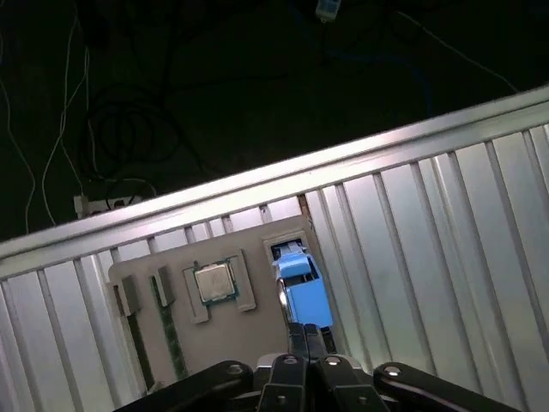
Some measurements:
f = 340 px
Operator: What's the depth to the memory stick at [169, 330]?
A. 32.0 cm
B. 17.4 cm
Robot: A
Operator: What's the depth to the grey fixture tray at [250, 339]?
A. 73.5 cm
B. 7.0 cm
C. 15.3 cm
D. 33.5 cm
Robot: D
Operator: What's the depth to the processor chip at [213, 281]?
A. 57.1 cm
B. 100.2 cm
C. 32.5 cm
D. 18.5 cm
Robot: C
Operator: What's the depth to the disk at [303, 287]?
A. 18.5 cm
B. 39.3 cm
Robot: A
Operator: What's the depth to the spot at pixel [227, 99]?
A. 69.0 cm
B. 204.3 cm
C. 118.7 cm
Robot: C
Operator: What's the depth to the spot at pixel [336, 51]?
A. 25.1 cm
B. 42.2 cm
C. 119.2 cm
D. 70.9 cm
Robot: C
